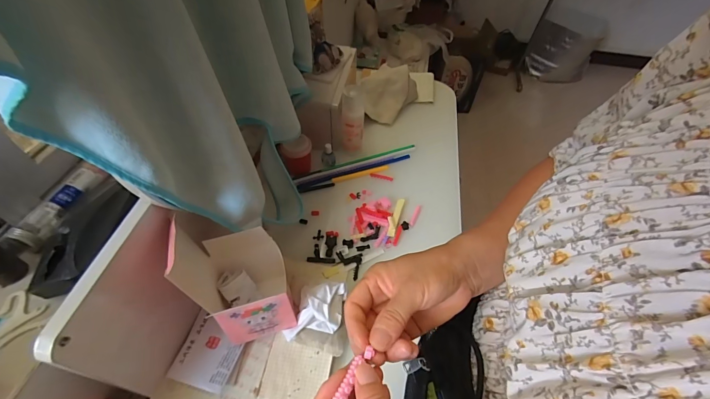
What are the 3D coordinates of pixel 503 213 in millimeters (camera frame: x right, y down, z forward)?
(148, 14, 332)

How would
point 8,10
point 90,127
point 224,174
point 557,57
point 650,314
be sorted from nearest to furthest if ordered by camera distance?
1. point 650,314
2. point 8,10
3. point 90,127
4. point 224,174
5. point 557,57

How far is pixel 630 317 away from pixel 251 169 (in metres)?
0.37

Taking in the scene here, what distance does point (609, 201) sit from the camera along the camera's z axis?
7.99 inches

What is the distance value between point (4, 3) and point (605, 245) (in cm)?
38.0

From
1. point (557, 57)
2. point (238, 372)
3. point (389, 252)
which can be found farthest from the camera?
point (557, 57)

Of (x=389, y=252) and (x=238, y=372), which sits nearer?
(x=238, y=372)

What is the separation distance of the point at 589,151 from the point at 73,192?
1.798ft

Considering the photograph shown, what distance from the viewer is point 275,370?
17.62 inches

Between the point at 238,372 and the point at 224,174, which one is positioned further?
the point at 238,372

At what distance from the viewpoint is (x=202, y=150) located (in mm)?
346

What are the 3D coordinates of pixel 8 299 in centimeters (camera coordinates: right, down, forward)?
(-36.4, 10.5, 34.6)

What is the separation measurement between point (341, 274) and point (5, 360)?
1.286 feet

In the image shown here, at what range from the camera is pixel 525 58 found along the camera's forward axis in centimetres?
239.0

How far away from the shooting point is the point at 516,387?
21.0 centimetres

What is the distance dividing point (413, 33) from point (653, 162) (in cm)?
157.6

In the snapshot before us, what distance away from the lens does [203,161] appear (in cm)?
35.5

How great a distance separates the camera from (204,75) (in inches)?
11.88

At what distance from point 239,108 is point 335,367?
1.206 feet

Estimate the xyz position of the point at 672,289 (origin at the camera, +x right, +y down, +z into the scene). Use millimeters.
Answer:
(154, 43, 161)

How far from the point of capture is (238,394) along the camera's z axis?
437 millimetres

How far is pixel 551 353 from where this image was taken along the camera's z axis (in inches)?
7.57
